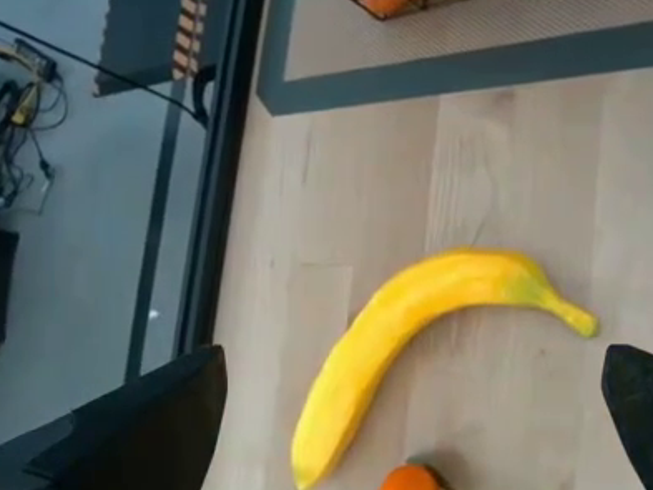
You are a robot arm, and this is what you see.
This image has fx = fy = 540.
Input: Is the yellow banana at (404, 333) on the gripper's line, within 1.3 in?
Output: no
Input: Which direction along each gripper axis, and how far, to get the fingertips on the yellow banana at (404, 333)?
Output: 0.4 in to the right, then 2.7 in down, then 6.5 in forward
